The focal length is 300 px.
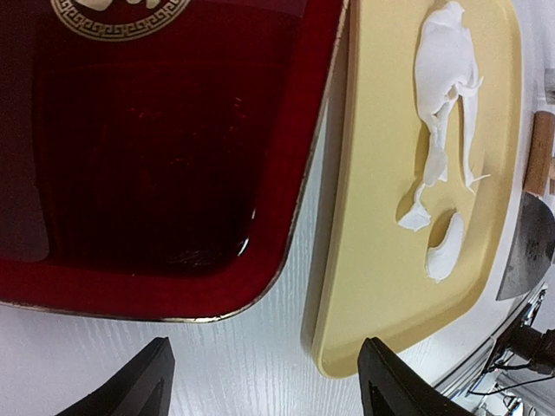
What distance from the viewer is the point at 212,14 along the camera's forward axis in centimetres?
9.3

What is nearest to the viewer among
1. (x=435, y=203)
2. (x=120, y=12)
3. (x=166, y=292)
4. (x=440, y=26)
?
(x=120, y=12)

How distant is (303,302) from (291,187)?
2.82 inches

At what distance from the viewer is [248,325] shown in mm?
137

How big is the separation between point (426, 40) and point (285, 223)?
0.136 meters

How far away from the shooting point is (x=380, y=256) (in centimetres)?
16.5

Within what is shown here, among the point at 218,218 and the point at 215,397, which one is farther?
the point at 215,397

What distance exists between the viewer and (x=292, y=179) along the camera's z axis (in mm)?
107

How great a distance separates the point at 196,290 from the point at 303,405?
141 mm

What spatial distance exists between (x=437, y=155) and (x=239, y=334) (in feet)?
0.485

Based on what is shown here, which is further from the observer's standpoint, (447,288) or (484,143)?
(447,288)

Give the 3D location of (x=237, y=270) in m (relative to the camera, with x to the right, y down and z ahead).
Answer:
(-0.013, 0.027, 0.115)

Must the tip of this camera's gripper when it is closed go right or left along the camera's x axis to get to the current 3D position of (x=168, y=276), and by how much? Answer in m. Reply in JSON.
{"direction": "left", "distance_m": 0.040}

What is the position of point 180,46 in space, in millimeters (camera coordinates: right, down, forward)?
(-32, -56, 92)

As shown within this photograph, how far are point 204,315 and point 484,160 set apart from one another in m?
0.239

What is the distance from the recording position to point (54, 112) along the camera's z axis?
7.9 centimetres

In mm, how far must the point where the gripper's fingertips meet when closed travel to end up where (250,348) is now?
55

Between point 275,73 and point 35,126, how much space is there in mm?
91

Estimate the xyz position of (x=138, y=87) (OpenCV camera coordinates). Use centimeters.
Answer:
(-4.5, -4.0, 9.0)

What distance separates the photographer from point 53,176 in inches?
3.30

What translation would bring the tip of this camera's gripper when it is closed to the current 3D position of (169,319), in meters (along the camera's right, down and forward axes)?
(-0.036, -0.010, 0.003)

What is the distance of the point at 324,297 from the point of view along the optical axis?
146 millimetres

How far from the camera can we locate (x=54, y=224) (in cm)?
8.7

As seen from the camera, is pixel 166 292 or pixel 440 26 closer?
pixel 166 292

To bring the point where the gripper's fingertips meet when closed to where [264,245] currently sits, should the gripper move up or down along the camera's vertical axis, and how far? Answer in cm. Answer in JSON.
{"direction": "up", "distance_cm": 3.5}

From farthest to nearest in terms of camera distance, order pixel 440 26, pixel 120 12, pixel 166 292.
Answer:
pixel 440 26
pixel 166 292
pixel 120 12

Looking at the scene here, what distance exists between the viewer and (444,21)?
0.452 feet
